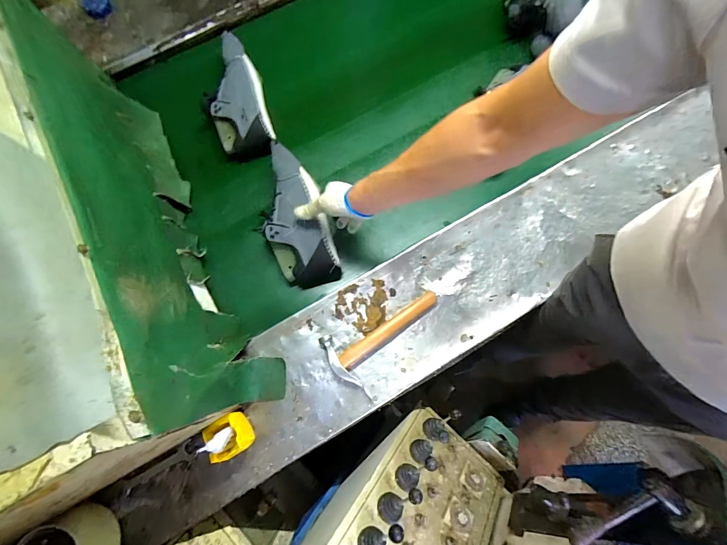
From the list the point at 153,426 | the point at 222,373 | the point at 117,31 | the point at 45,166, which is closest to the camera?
the point at 153,426

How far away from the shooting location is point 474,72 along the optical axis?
0.875 meters

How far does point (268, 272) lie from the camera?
2.489ft

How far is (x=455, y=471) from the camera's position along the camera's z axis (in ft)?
2.106

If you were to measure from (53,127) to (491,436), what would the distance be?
3.029 ft

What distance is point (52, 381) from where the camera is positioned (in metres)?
0.305

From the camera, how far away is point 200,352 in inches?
21.37

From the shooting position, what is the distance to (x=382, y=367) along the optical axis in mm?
644

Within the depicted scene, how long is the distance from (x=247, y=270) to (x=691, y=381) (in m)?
0.766

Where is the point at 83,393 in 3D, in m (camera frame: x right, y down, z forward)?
(-0.251, 0.108, 0.307)

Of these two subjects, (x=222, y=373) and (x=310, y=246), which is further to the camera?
(x=310, y=246)

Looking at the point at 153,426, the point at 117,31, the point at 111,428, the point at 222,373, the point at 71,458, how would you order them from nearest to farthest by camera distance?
the point at 71,458 → the point at 111,428 → the point at 153,426 → the point at 222,373 → the point at 117,31

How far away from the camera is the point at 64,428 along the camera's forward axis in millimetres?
294

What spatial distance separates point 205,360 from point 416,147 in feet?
1.487

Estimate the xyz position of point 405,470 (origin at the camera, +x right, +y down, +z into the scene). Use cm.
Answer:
(7.3, 34.2, 59.0)

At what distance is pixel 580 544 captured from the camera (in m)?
0.375

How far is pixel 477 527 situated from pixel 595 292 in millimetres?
445

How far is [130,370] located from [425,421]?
522mm

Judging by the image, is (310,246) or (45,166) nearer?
(45,166)

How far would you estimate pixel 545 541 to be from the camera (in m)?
0.499

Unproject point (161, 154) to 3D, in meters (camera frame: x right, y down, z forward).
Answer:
(-0.462, -0.270, 0.782)

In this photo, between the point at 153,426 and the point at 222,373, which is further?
the point at 222,373

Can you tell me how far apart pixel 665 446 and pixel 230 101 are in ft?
3.237
